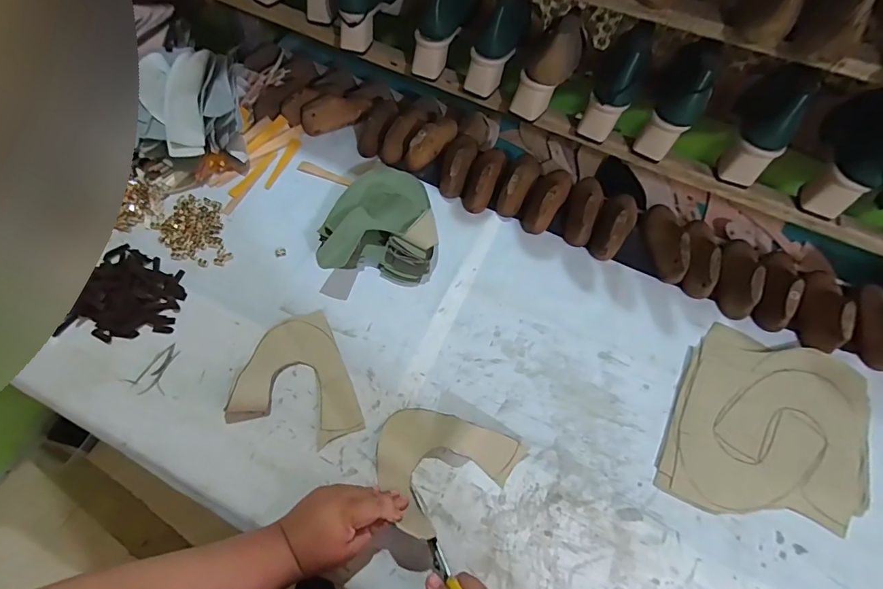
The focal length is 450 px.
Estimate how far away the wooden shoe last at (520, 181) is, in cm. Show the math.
Edge pixels: (532, 155), (498, 214)
Physical size ~ 11.2 cm
Apparent size = sqrt((532 - 498)**2 + (214 - 155)**2) = 68 px
Depth = focal length * physical size / apparent size = 450 * 11.2 / 68 = 74.1 cm
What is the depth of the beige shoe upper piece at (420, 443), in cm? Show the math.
Edge pixels: (376, 454), (526, 454)
Physical size ~ 17.9 cm
Apparent size = 526 - 376 = 150 px
Depth = focal length * physical size / apparent size = 450 * 17.9 / 150 = 53.7 cm
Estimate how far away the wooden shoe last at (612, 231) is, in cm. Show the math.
Edge pixels: (628, 195), (597, 259)
Physical size ~ 11.0 cm
Apparent size = sqrt((628 - 597)**2 + (259 - 195)**2) = 71 px
Depth = focal length * physical size / apparent size = 450 * 11.0 / 71 = 69.7 cm
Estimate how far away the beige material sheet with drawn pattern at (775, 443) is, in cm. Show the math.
Edge pixels: (663, 436), (870, 492)
Physical size ~ 27.2 cm
Apparent size = sqrt((870 - 663)**2 + (492 - 436)**2) = 214 px
Depth = focal length * physical size / apparent size = 450 * 27.2 / 214 = 57.2 cm
